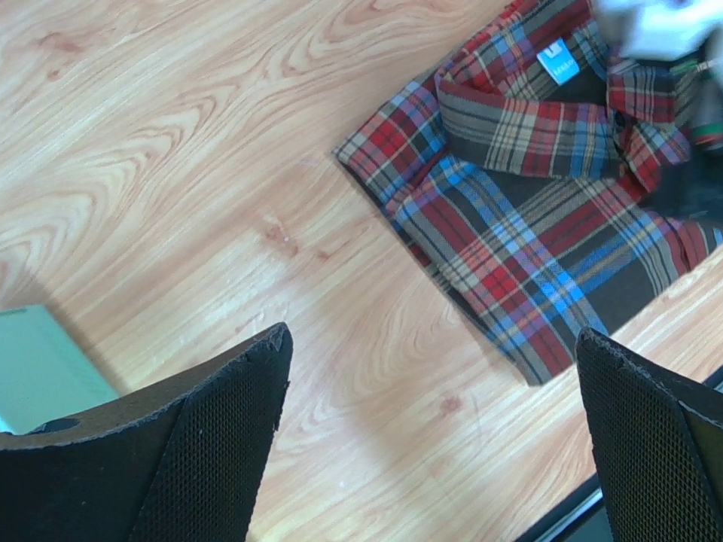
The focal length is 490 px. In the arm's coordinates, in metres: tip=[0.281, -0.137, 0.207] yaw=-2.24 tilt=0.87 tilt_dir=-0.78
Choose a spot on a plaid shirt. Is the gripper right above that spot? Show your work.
Plaid shirt: at (503, 162)
Where the gripper would land: (396, 299)
Gap right in the picture ≈ 0.065 m
Gap up in the picture ≈ 0.091 m
Picture right, in the arm's axes = (cos(yaw), sin(yaw)) = (cos(-2.24), sin(-2.24)) = (-0.620, -0.784)
Picture up, in the arm's axes = (-sin(yaw), cos(yaw)) = (0.784, -0.620)
Move = gap right × picture right + gap up × picture up = 0.065 × (-0.620, -0.784) + 0.091 × (0.784, -0.620) = (0.031, -0.107) m
Target = tip + move = (0.281, -0.137) + (0.031, -0.107) = (0.312, -0.244) m
Length of the move = √(0.031² + (-0.107)²) = 0.111 m
Lined up (within 0.02 m)? 0.111 ≥ 0.02, so no
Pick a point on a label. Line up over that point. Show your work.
Label: at (556, 59)
Where the gripper would land: (396, 299)
Gap right in the picture ≈ 0.101 m
Gap up in the picture ≈ 0.160 m
Picture right, in the arm's axes = (cos(yaw), sin(yaw)) = (cos(-2.24), sin(-2.24)) = (-0.620, -0.784)
Picture up, in the arm's axes = (-sin(yaw), cos(yaw)) = (0.784, -0.620)
Move = gap right × picture right + gap up × picture up = 0.101 × (-0.620, -0.784) + 0.160 × (0.784, -0.620) = (0.063, -0.178) m
Target = tip + move = (0.281, -0.137) + (0.063, -0.178) = (0.344, -0.315) m
Length of the move = √(0.063² + (-0.178)²) = 0.189 m
Lined up to begin with (within 0.02 m)? 0.189 ≥ 0.02, so no
